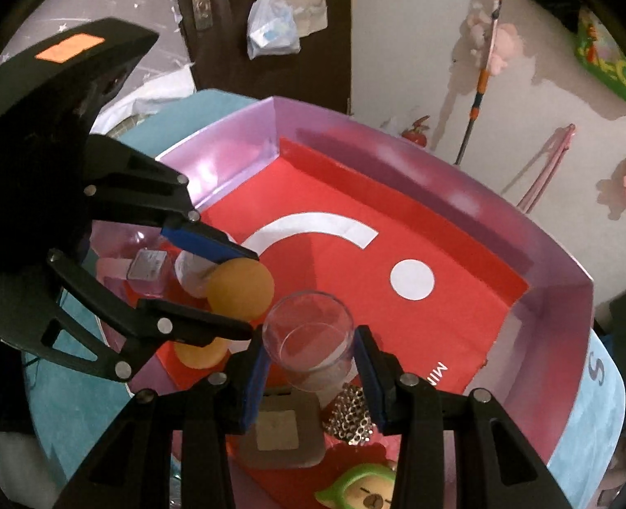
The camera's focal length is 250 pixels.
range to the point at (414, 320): 0.152 metres
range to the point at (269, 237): 0.198 metres
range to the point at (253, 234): 0.202 metres
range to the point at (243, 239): 0.200 metres
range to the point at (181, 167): 0.190 metres
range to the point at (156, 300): 0.093 metres
